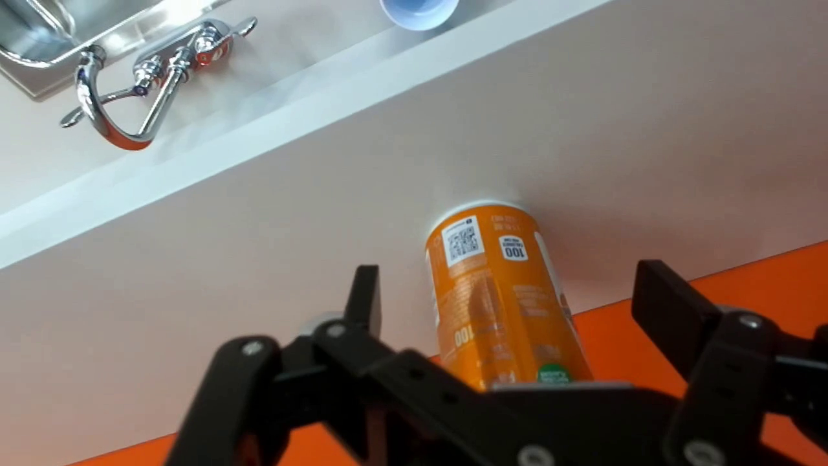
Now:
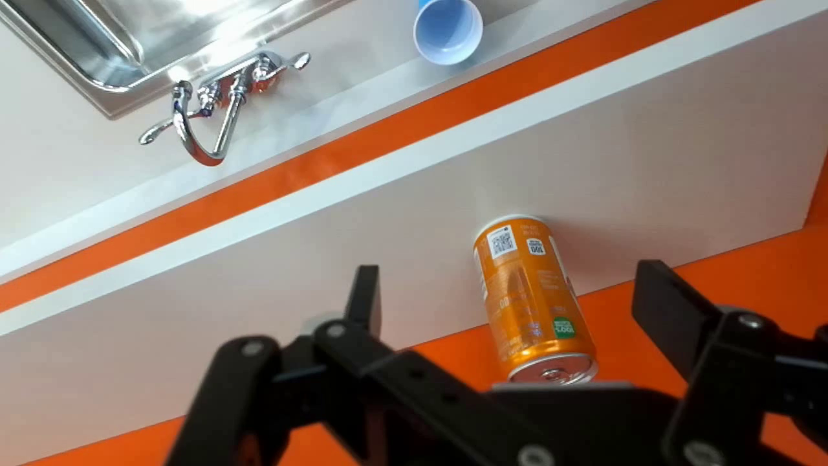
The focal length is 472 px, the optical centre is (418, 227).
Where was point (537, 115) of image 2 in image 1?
[511, 32]
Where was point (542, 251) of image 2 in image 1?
[523, 255]
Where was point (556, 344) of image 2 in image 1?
hidden
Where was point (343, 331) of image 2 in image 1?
on the gripper
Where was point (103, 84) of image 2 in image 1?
[20, 57]
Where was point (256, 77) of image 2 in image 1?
[198, 49]
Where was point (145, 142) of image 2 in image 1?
[66, 125]
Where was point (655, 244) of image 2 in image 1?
[685, 245]
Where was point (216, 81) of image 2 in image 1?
[155, 55]
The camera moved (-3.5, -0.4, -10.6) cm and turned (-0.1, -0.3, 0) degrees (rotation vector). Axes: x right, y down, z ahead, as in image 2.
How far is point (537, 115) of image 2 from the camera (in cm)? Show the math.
In image 1: (511, 32)
Lens distortion: small
Corrected for the turn = (511, 32) rotated by (0.1, 0.3, 0) degrees = (514, 31)
Shift in y = 31 - 115 = -84 px
Pixels from centre = 31 - 227 = -196 px
Depth = (focal length × move down - pixels from centre × move ahead) / shift = (472 × (-0.4) - (-196) × (-10.6)) / (-84) = (-188.8 - 2077.6) / (-84) = -2266.4 / (-84) = 27.0 cm
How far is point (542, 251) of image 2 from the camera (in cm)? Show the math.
In image 1: (523, 255)
Lens distortion: small
Corrected for the turn = (523, 255) rotated by (0.1, 0.3, 0) degrees = (526, 254)
Shift in x = 526 - 542 = -16 px
Pixels from centre = 526 - 418 = 108 px
Depth = (focal length × move right - pixels from centre × move ahead) / shift = (472 × (-3.5) - 108 × (-10.6)) / (-16) = (-1652 - (-1144.8)) / (-16) = -507.2 / (-16) = 31.7 cm
